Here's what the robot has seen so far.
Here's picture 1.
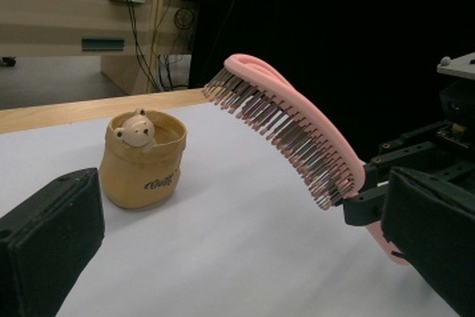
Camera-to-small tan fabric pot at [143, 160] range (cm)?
Roughly 26.1 cm from the viewpoint.
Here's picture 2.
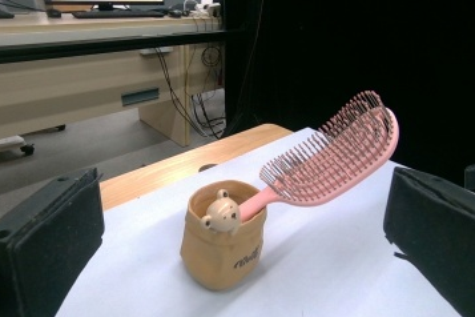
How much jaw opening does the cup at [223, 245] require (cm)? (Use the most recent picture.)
roughly 7.6 cm
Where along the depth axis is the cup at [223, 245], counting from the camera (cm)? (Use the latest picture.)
It's about 24.7 cm away.
